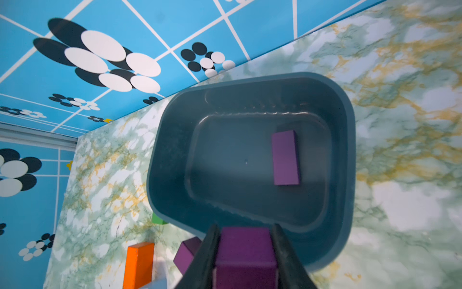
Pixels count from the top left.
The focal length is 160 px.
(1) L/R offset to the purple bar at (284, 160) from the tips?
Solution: right: 52 mm
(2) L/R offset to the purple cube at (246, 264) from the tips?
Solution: right: 2 mm
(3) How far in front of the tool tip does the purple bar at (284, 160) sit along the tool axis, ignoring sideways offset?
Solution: approx. 99 mm
